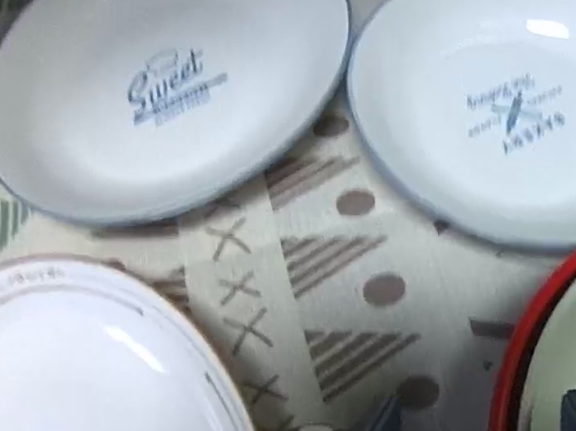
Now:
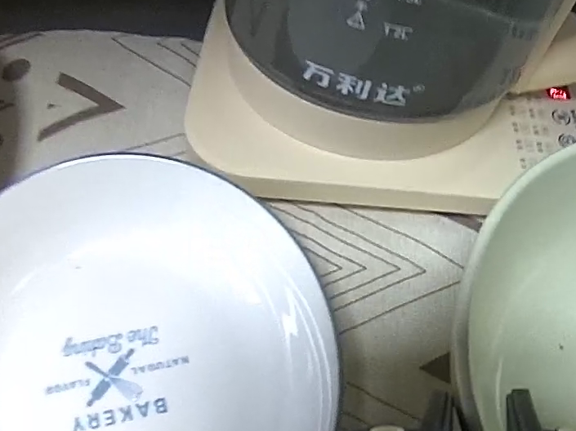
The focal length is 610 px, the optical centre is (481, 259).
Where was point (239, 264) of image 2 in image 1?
[573, 20]
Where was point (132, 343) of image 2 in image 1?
[518, 88]
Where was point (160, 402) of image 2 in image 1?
[558, 117]
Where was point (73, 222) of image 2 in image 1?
[441, 19]
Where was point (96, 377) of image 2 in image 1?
[504, 114]
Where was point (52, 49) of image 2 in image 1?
out of view
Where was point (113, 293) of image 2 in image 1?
[487, 60]
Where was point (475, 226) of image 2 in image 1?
out of view
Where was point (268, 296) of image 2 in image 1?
out of view
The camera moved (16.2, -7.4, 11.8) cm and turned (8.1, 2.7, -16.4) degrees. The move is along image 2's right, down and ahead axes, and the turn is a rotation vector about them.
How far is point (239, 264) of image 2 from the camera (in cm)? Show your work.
In image 1: (573, 20)
Lens distortion: too large to triangulate
Depth ~ 22.7 cm
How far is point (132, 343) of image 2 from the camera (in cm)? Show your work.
In image 1: (518, 88)
Lens distortion: too large to triangulate
Depth ~ 21.2 cm
